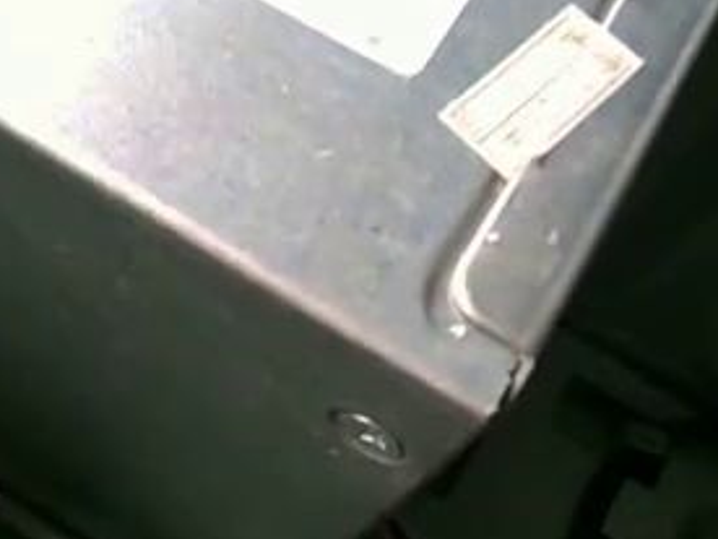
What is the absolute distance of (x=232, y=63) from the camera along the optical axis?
0.072 meters

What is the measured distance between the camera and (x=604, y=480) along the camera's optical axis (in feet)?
0.752

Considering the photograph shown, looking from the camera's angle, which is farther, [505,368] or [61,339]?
[61,339]

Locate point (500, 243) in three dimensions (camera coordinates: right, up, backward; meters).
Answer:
(0.009, 0.002, -0.070)

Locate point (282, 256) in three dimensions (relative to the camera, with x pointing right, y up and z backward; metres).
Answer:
(-0.005, 0.001, -0.067)

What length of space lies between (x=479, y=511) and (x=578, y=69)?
0.159 meters

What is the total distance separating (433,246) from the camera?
6.9cm

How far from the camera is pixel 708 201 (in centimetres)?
19.0

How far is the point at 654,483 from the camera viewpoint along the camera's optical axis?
0.758 ft

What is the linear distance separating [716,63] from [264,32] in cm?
11.2

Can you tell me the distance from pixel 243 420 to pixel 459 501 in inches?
5.56

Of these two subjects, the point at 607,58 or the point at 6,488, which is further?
the point at 6,488

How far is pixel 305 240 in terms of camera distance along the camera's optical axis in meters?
0.067

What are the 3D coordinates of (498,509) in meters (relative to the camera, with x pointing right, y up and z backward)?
(0.029, -0.051, -0.223)

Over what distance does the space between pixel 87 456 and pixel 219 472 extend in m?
0.037

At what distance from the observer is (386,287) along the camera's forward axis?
67mm

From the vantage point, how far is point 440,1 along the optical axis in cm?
7.8

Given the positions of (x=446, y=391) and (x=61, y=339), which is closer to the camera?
(x=446, y=391)

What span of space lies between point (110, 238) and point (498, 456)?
0.169 metres

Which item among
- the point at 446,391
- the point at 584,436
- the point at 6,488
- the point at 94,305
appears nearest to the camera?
the point at 446,391

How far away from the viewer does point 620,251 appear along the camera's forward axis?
0.212m

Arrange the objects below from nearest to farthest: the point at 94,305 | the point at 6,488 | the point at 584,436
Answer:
the point at 94,305, the point at 6,488, the point at 584,436
